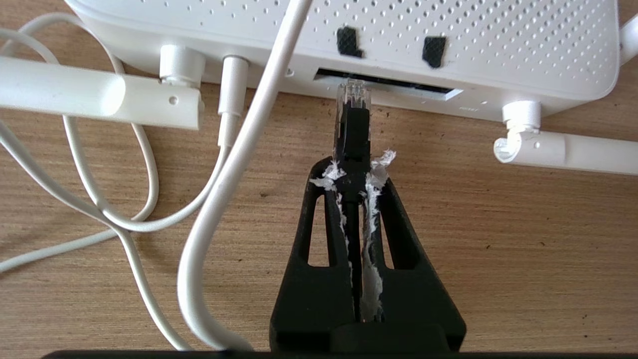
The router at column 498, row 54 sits 12.3 centimetres from the camera.
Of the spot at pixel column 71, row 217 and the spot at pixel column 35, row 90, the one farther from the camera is the spot at pixel column 71, row 217.
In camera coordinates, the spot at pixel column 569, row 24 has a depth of 13.1 centimetres.
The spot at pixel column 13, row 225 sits 11.9 centimetres from the camera.
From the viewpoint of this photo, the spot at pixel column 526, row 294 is 16.1 centimetres away.
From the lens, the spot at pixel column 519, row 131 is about 13.5 centimetres away.
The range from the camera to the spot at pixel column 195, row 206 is 11.0 centimetres.
